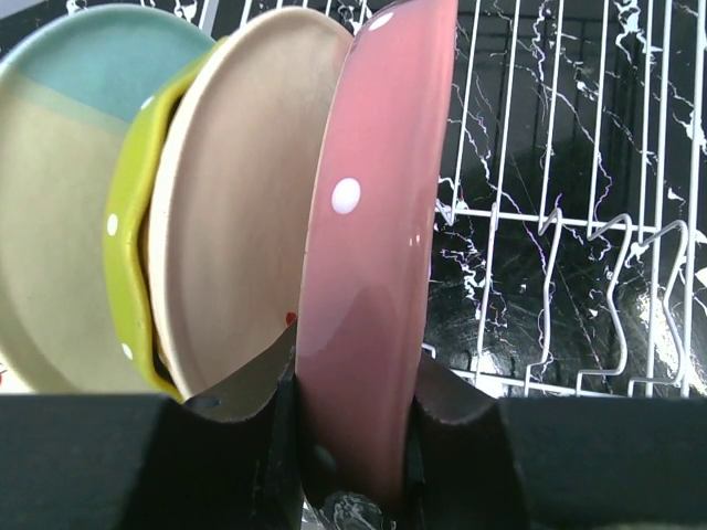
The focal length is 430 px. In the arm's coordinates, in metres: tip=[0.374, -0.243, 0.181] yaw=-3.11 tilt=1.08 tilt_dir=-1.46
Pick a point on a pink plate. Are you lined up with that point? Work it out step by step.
Pink plate: at (376, 221)
Where the gripper would land if lowered vertically: (349, 324)
Offset right in the image ≈ 0.015 m
Offset up in the image ≈ 0.012 m
Image right, in the arm's axes = (cos(yaw), sin(yaw)) = (cos(-3.11), sin(-3.11)) = (-1.000, -0.032)
Image up, in the arm's axes = (-sin(yaw), cos(yaw)) = (0.032, -1.000)
Move = offset right · image right + offset up · image up = 0.015 · (-1.000, -0.032) + 0.012 · (0.032, -1.000) = (-0.015, -0.012) m
Target = tip + move = (0.374, -0.243) + (-0.015, -0.012) = (0.359, -0.255) m
Length of the move = √((-0.015)² + (-0.012)²) = 0.019 m
Lined up (within 0.02 m)? 0.019 < 0.02, so yes
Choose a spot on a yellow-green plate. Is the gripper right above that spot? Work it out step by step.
Yellow-green plate: at (127, 266)
Where the gripper would land if lowered vertically: (349, 324)
Offset right in the image ≈ -0.072 m
Offset up in the image ≈ 0.017 m
Image right, in the arm's axes = (cos(yaw), sin(yaw)) = (cos(-3.11), sin(-3.11)) = (-1.000, -0.032)
Image up, in the arm's axes = (-sin(yaw), cos(yaw)) = (0.032, -1.000)
Move = offset right · image right + offset up · image up = -0.072 · (-1.000, -0.032) + 0.017 · (0.032, -1.000) = (0.073, -0.015) m
Target = tip + move = (0.374, -0.243) + (0.073, -0.015) = (0.447, -0.258) m
Length of the move = √(0.073² + (-0.015)²) = 0.075 m
Lined up (within 0.02 m)? 0.075 ≥ 0.02, so no
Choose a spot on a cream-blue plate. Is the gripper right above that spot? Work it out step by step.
Cream-blue plate: at (66, 145)
Where the gripper would land if lowered vertically: (349, 324)
Offset right in the image ≈ -0.114 m
Offset up in the image ≈ 0.071 m
Image right, in the arm's axes = (cos(yaw), sin(yaw)) = (cos(-3.11), sin(-3.11)) = (-1.000, -0.032)
Image up, in the arm's axes = (-sin(yaw), cos(yaw)) = (0.032, -1.000)
Move = offset right · image right + offset up · image up = -0.114 · (-1.000, -0.032) + 0.071 · (0.032, -1.000) = (0.116, -0.067) m
Target = tip + move = (0.374, -0.243) + (0.116, -0.067) = (0.490, -0.310) m
Length of the move = √(0.116² + (-0.067)²) = 0.134 m
Lined up (within 0.02 m)? 0.134 ≥ 0.02, so no
